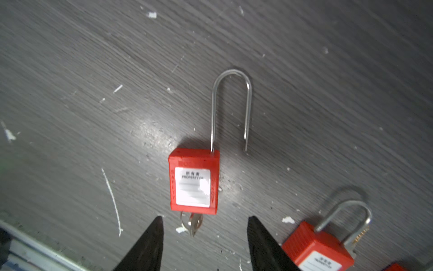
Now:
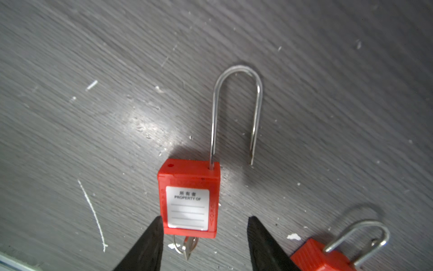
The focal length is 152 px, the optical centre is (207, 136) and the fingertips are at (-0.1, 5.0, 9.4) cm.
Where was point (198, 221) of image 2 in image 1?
[201, 199]
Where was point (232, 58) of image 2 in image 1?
[226, 64]
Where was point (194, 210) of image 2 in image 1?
[198, 188]
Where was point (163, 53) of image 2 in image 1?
[173, 62]
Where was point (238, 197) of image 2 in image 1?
[237, 181]
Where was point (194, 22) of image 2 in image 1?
[197, 38]
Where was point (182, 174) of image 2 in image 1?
[188, 156]
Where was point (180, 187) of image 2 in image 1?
[186, 168]
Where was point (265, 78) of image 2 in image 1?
[253, 79]
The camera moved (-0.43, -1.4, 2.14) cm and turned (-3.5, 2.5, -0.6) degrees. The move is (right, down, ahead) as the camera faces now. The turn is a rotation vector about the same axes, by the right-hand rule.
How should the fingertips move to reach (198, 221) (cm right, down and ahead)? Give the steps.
Same point in image 1: (201, 199)
Lens distortion: small
Without the rotation = (201, 199) rotated by (3.5, -2.5, 0.6) degrees = (194, 188)
Disparity in y = 188 - 221 = -33 px
Pixels from centre = 188 - 136 = 52 px
Depth = (focal length * move down - pixels from centre * move ahead) / disparity = (152 * (-1.4) - 52 * 2.14) / (-33) = (-212.8 - 111.28) / (-33) = -324.08 / (-33) = 9.8 cm
Right of the camera ~ -0.6 cm
Down from the camera ~ 5.1 cm
Offset = (right, down, depth) - fingertips = (-0.6, 5.1, 9.8) - (-0.1, 5.0, 9.4) = (-0.5, 0.1, 0.4) cm
Between the fingers? yes
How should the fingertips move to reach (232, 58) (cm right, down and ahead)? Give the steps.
Same point in image 1: (226, 64)
Lens distortion: small, but non-square pixels can throw off triangulation
Depth by eye ~ 8.6 cm
Right of the camera ~ 1.4 cm
Down from the camera ~ -4.1 cm
Offset = (right, down, depth) - fingertips = (1.4, -4.1, 8.6) - (-0.1, 5.0, 9.4) = (1.5, -9.1, -0.8) cm
Between the fingers? no
